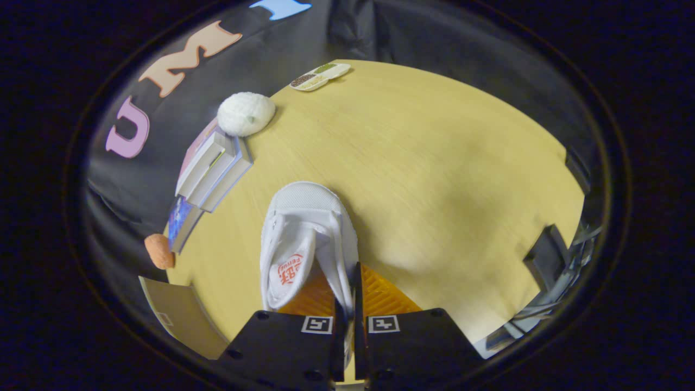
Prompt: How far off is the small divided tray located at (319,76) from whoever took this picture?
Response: roughly 0.362 meters

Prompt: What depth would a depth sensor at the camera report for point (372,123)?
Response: roughly 0.255 meters

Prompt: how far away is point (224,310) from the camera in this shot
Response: roughly 0.201 meters

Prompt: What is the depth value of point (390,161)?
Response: roughly 0.218 meters

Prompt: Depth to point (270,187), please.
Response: roughly 0.266 meters

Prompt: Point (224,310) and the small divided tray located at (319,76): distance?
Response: roughly 0.658 meters

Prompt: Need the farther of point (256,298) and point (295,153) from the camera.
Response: point (295,153)

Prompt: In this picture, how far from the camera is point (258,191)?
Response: roughly 0.271 meters

